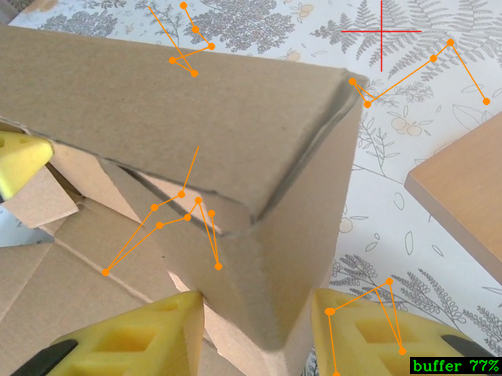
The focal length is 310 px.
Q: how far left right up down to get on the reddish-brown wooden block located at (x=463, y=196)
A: 4.1 inches right and 0.2 inches up
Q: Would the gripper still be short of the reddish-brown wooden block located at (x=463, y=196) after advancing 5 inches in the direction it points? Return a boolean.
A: false
